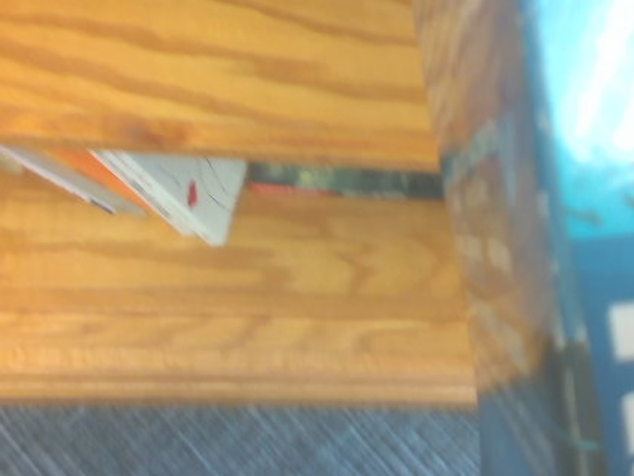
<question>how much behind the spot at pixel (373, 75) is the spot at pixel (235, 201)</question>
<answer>14.2 inches</answer>
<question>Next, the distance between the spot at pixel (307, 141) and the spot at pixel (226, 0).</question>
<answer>4.3 inches</answer>
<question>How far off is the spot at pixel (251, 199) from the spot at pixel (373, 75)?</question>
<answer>15.4 inches</answer>
